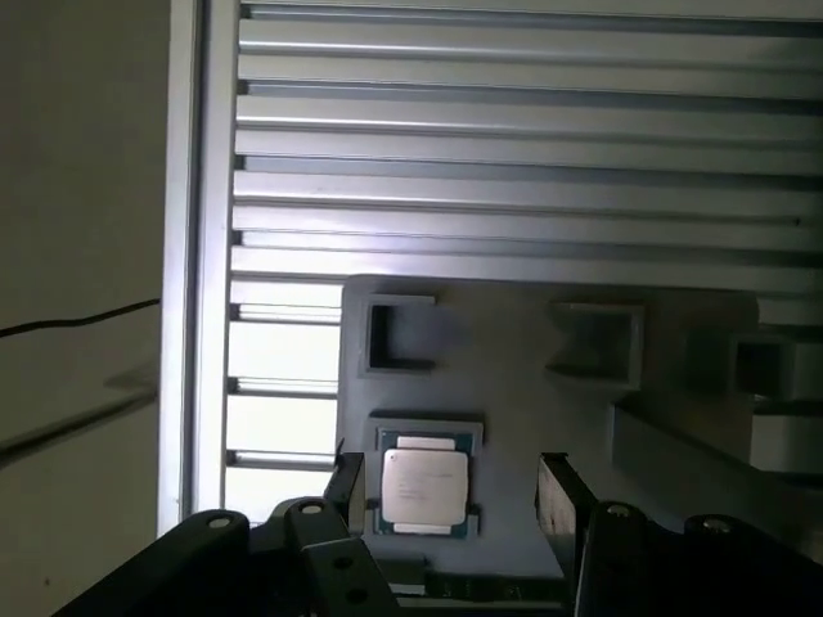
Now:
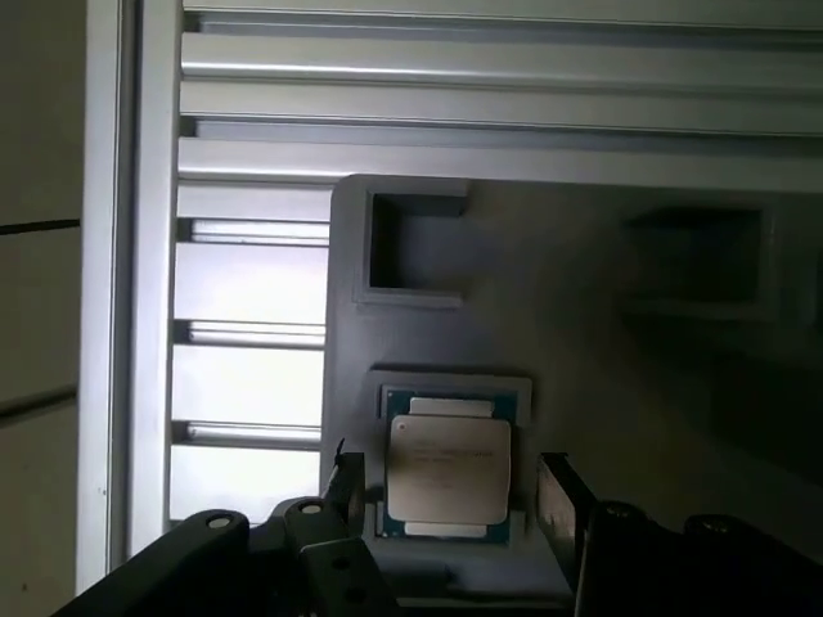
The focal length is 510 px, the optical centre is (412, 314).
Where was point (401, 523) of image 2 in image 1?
[391, 524]
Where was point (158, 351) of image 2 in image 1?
[216, 399]
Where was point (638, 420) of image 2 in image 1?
[560, 450]
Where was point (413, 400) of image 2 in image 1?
[400, 438]
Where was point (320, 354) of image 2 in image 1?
[334, 401]
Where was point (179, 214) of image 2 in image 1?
[231, 300]
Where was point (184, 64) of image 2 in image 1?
[235, 193]
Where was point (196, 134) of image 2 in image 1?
[243, 243]
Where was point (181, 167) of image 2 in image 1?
[233, 267]
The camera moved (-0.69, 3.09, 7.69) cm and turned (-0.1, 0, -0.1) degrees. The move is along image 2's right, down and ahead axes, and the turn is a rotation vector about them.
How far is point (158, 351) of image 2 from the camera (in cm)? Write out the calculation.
In image 1: (216, 399)
Lens distortion: small
Without the rotation = (216, 399) rotated by (0.1, 0, 0.1) degrees = (216, 398)
Parallax in x = 216 - 158 = 58 px
Pixels from centre = 216 - 412 = -196 px
Depth = (focal length · move right - pixels from centre · move ahead) / parallax = (510 · (-0.69) - (-196) · 7.69) / 58 = (-351.9 - (-1507.24)) / 58 = 1155.34 / 58 = 19.9 cm
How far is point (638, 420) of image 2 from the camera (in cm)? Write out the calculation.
In image 1: (560, 450)
Lens distortion: small
Without the rotation = (560, 450) rotated by (0.1, 0, 0.1) degrees = (560, 449)
Parallax in x = 560 - 638 = -78 px
Pixels from centre = 560 - 412 = 148 px
Depth = (focal length · move right - pixels from centre · move ahead) / parallax = (510 · (-0.69) - 148 · 7.69) / (-78) = (-351.9 - 1138.12) / (-78) = -1490.02 / (-78) = 19.1 cm
